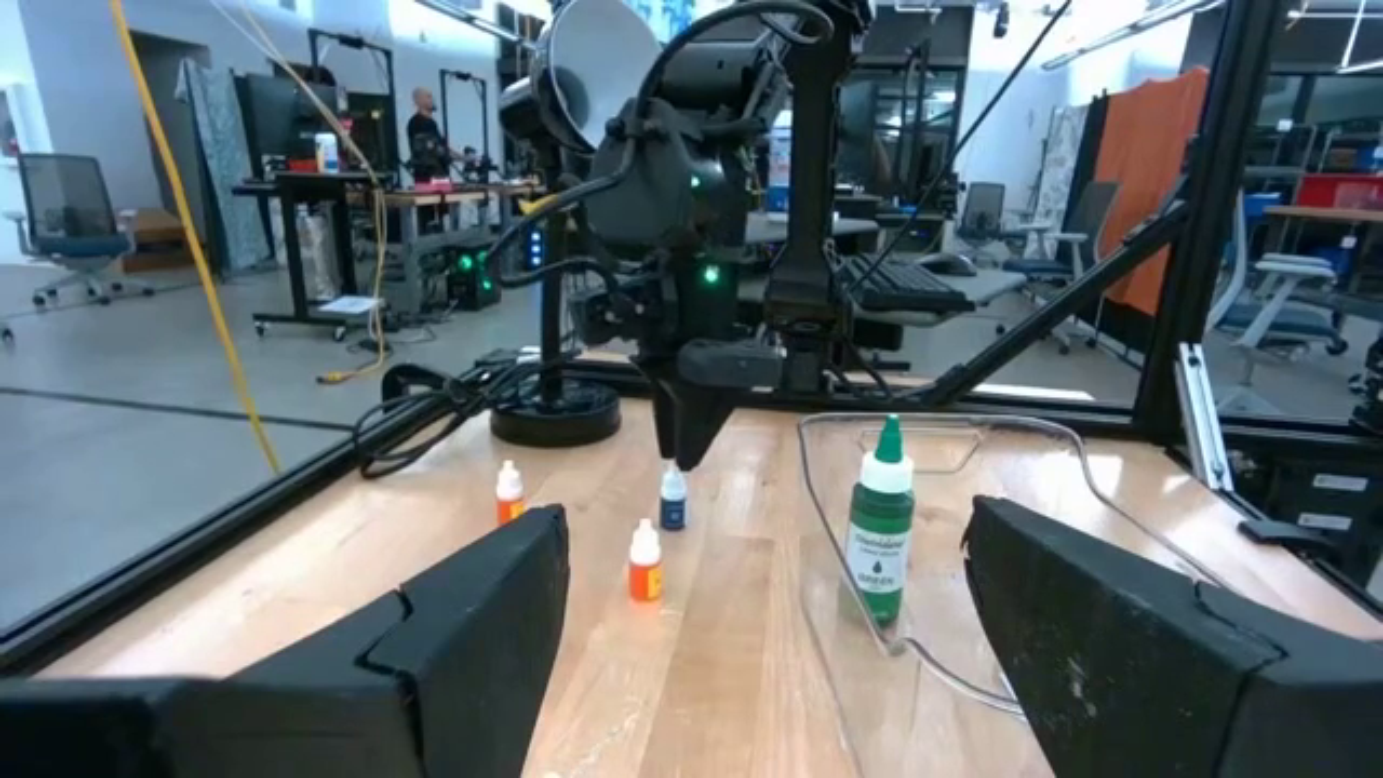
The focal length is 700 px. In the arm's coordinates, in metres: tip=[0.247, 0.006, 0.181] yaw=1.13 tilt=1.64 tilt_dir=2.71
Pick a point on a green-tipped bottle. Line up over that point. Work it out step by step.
Green-tipped bottle: at (880, 504)
Where the gripper would land: below the image
Gap right in the image ≈ 0.095 m
Gap up in the image ≈ 0.256 m
Image right, in the arm's axes = (cos(yaw), sin(yaw)) = (cos(1.13), sin(1.13)) = (0.427, 0.904)
Image up, in the arm's axes = (-sin(yaw), cos(yaw)) = (-0.904, 0.427)
Move = gap right * image right + gap up * image up = 0.095 * (0.427, 0.904) + 0.256 * (-0.904, 0.427) = (-0.191, 0.195) m
Target = tip + move = (0.247, 0.006) + (-0.191, 0.195) = (0.056, 0.201) m
Distance to move = sqrt((-0.191)^2 + 0.195^2) = 0.273 m
Already lined up (within 0.02 m)? 0.273 >= 0.02, so no
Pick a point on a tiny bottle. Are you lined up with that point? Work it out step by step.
Tiny bottle: at (645, 554)
Where the gripper would land: below the image
Gap right in the image ≈ -0.036 m
Gap up in the image ≈ 0.286 m
Image right, in the arm's axes = (cos(yaw), sin(yaw)) = (cos(1.13), sin(1.13)) = (0.427, 0.904)
Image up, in the arm's axes = (-sin(yaw), cos(yaw)) = (-0.904, 0.427)
Move = gap right * image right + gap up * image up = -0.036 * (0.427, 0.904) + 0.286 * (-0.904, 0.427) = (-0.274, 0.090) m
Target = tip + move = (0.247, 0.006) + (-0.274, 0.090) = (-0.027, 0.096) m
Distance to move = sqrt((-0.274)^2 + 0.090^2) = 0.288 m
Lined up (within 0.02 m)? 0.288 >= 0.02, so no
